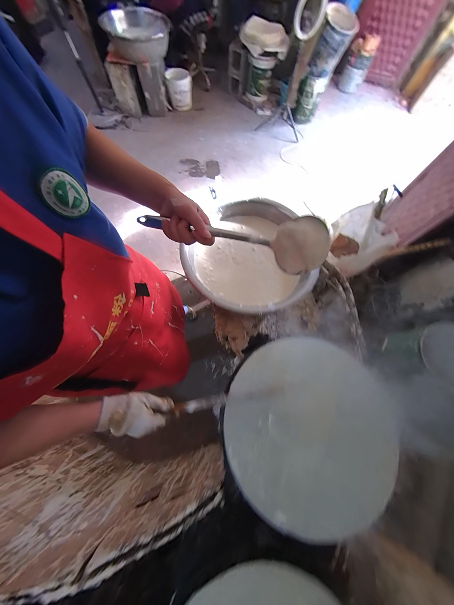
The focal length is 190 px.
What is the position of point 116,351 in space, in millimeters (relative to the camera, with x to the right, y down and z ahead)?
(-230, 102, 400)

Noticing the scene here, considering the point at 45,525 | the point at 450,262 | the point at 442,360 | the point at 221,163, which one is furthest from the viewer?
the point at 221,163

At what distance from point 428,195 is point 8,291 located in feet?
6.497

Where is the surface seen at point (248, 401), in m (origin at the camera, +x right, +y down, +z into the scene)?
(0.047, 0.222, 0.429)

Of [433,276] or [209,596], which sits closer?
[209,596]

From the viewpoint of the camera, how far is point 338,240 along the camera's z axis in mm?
1180

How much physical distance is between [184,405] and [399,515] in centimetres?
117.0

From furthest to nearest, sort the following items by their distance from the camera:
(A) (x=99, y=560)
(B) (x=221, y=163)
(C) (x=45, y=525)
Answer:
(B) (x=221, y=163)
(C) (x=45, y=525)
(A) (x=99, y=560)

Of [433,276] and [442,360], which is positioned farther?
[433,276]

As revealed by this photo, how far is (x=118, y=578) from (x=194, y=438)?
553 millimetres

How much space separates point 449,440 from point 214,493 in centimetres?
109.4

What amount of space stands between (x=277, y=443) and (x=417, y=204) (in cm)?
184.9

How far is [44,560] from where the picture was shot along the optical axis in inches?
18.16

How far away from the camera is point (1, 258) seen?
169mm

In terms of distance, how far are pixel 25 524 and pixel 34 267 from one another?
85.9cm

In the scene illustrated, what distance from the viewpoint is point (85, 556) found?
45.5cm

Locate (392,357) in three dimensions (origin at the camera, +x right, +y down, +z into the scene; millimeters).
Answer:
(907, 303, 1055)

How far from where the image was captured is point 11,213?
162 mm

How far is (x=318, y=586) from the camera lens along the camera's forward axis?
0.348m

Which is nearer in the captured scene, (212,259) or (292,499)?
(292,499)

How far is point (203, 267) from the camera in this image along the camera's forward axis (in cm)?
76.6

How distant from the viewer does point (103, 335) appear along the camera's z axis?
27.9 cm

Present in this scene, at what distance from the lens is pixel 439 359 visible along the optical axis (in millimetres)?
925
